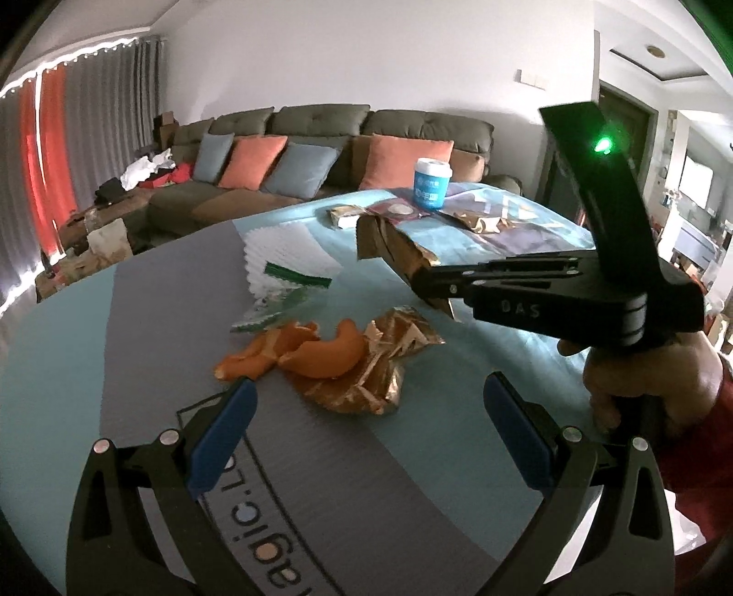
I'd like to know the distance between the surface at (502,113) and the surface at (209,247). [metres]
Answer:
Approx. 1.657 m
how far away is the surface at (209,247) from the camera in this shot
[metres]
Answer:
Approx. 0.282 m
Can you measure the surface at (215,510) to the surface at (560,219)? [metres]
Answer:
Approx. 0.654 m
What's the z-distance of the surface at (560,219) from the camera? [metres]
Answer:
Approx. 0.465 m
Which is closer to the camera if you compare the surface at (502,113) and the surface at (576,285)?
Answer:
The surface at (576,285)
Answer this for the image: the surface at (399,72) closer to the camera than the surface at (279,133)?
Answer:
Yes
